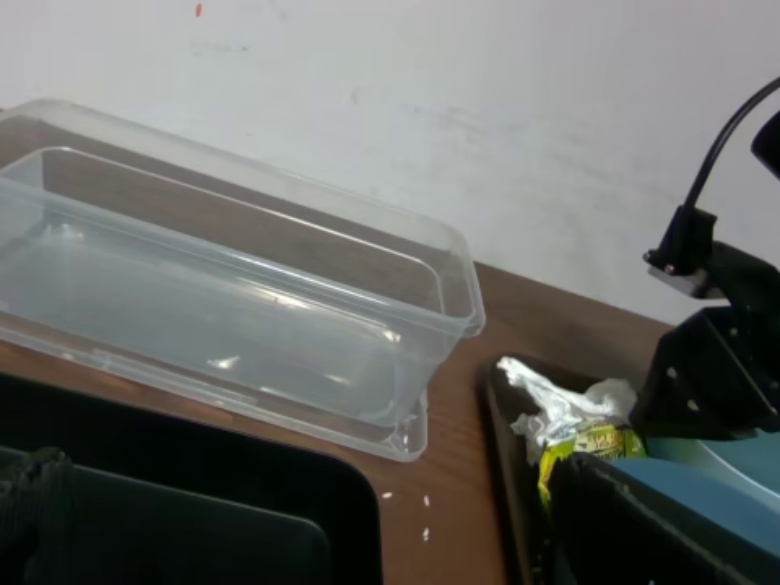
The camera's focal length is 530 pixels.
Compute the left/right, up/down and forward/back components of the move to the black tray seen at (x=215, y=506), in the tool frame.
Left 49 millimetres, down 140 millimetres, forward 120 millimetres.
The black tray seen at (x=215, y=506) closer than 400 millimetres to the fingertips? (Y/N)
Y.
